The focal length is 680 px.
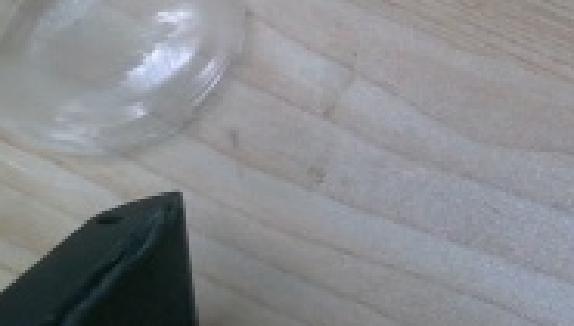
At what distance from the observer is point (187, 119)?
0.12 m

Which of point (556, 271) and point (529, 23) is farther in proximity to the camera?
point (529, 23)

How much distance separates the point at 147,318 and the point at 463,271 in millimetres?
48

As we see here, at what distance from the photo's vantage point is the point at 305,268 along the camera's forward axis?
0.11 metres

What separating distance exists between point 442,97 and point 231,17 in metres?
0.04

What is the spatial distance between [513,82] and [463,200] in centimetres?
2.6

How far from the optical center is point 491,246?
102 millimetres

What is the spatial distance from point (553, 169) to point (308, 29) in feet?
0.17

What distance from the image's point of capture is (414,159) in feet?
0.37

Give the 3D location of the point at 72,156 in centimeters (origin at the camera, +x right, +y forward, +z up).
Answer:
(-3.5, 12.3, 0.1)

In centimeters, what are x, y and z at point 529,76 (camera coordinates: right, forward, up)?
(4.4, 11.6, 1.6)

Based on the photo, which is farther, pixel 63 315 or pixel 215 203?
pixel 215 203

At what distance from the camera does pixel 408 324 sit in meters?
0.10

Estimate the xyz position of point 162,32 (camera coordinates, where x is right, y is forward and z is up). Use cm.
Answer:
(-2.2, 13.3, 2.4)

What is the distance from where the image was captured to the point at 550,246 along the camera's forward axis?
0.10 m

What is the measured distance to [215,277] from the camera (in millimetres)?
108

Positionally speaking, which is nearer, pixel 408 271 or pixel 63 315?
pixel 63 315

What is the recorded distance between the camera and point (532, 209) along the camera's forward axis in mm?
104

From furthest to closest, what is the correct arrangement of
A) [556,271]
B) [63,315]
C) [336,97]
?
[336,97] → [556,271] → [63,315]

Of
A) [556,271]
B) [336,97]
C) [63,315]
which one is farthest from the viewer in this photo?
[336,97]

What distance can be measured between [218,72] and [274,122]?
15 mm

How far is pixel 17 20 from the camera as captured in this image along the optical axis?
0.14 meters

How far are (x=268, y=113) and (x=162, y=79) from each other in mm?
21
